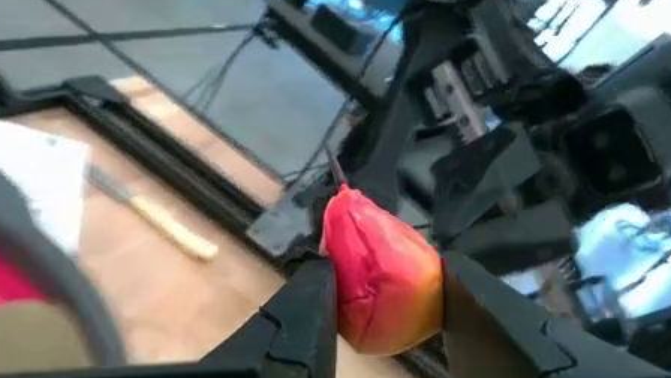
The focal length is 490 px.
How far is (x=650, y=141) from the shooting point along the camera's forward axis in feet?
0.77

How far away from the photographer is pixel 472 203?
22.8 centimetres

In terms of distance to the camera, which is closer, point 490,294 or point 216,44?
point 490,294

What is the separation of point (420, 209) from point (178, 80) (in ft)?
7.17

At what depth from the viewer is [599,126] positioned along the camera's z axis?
0.25 m

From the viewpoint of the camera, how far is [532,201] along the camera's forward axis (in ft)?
0.85

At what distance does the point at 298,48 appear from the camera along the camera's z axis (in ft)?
3.44

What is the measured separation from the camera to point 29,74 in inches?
80.47

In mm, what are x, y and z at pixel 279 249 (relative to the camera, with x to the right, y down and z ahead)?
(-69, 74, 598)

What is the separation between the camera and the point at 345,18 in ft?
3.34

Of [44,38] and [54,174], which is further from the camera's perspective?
[44,38]

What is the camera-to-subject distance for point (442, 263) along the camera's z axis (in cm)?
10.1

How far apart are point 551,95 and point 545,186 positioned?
10.0 centimetres

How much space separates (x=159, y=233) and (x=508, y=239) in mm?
409

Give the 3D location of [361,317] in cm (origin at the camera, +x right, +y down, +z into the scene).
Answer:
(0.5, 2.4, 9.3)

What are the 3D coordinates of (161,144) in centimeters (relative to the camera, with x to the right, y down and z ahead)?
(-22.9, -5.8, 64.1)

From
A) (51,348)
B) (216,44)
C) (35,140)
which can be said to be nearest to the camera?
(51,348)

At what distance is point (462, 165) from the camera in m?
0.26

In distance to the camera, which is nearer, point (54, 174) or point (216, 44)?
point (54, 174)

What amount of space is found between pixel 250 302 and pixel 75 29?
2539mm

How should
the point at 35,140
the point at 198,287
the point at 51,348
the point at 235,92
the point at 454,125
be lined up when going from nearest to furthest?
the point at 51,348, the point at 454,125, the point at 35,140, the point at 198,287, the point at 235,92

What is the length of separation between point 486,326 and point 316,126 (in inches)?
126.18

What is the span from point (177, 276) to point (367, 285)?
45.0 cm
